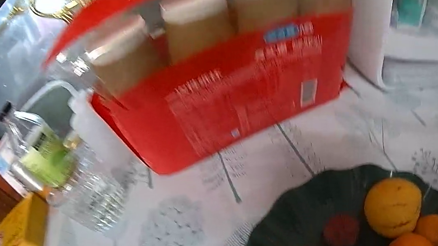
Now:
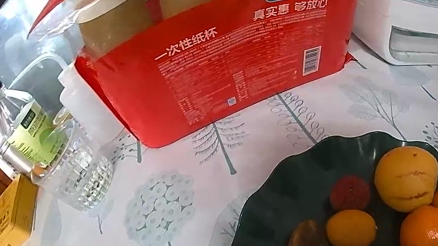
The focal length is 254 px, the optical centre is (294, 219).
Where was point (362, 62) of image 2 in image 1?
[356, 89]
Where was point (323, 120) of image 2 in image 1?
[319, 151]
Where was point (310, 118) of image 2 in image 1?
[308, 149]
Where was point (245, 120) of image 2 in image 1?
[248, 151]
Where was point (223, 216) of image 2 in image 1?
[230, 241]
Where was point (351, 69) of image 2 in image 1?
[346, 97]
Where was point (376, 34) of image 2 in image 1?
[370, 61]
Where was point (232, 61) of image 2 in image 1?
[235, 98]
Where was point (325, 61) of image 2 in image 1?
[321, 92]
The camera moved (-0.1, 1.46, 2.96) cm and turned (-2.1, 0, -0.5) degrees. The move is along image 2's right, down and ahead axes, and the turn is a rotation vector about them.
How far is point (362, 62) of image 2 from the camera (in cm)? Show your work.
Same point in image 1: (356, 89)
Lens distortion: too large to triangulate
Estimated depth ≈ 29.6 cm
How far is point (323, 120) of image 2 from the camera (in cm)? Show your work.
Same point in image 1: (319, 151)
Lens distortion: too large to triangulate
Estimated depth ≈ 25.4 cm
